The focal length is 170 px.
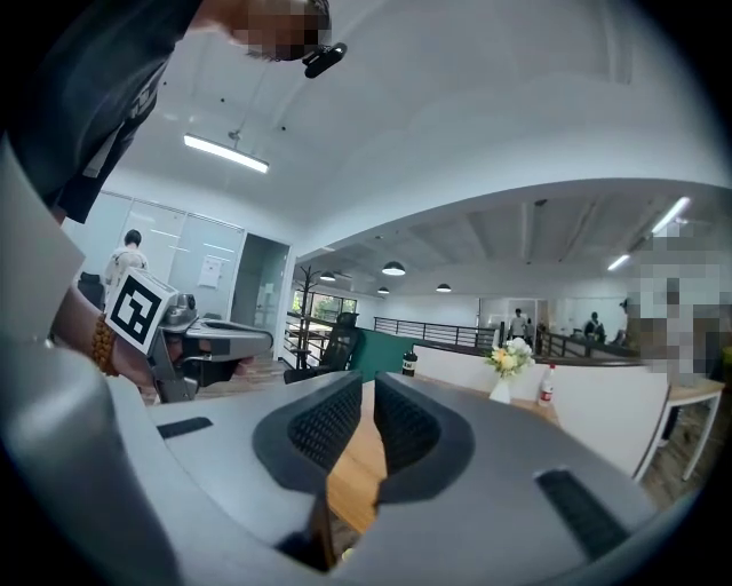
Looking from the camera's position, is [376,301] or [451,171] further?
[376,301]

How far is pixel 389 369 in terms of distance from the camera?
1.395m

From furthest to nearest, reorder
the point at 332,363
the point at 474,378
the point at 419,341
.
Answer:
the point at 332,363, the point at 419,341, the point at 474,378

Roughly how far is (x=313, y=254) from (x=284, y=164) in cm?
174.2

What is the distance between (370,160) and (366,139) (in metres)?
0.329

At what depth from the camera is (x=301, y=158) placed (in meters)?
2.398

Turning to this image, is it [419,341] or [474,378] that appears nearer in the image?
[474,378]

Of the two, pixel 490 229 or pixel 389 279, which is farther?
pixel 389 279

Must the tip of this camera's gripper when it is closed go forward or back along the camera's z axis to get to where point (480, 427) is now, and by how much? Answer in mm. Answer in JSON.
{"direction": "back", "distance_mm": 59}

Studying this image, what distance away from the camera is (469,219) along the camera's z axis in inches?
130.89

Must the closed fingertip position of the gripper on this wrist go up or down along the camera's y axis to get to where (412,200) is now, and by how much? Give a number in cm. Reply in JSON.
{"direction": "up", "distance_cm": 93.3}

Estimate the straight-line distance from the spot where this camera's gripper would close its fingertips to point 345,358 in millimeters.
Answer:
1634

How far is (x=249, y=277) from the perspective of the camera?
391.0 centimetres

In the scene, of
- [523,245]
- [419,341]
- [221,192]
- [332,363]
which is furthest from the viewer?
[523,245]

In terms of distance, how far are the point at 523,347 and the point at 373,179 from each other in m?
2.413

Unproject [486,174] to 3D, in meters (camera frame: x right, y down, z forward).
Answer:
(0.950, -0.924, 1.069)

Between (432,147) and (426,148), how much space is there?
0.092m

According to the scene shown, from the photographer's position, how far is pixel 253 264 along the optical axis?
3.929 meters

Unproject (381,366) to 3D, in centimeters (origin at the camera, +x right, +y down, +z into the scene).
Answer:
(11.8, 68.6, 145.6)

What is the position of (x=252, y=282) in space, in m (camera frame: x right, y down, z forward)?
(-2.978, -0.195, 3.945)

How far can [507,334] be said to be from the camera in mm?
4484

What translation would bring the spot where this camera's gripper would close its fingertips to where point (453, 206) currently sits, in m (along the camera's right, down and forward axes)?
(0.732, -0.760, 1.192)

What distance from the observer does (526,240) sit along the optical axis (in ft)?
11.262

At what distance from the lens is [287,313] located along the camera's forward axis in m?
3.187

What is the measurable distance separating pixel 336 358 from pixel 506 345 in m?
1.472

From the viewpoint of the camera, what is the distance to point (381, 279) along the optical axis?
20.615 ft

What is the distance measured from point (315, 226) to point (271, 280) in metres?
1.533
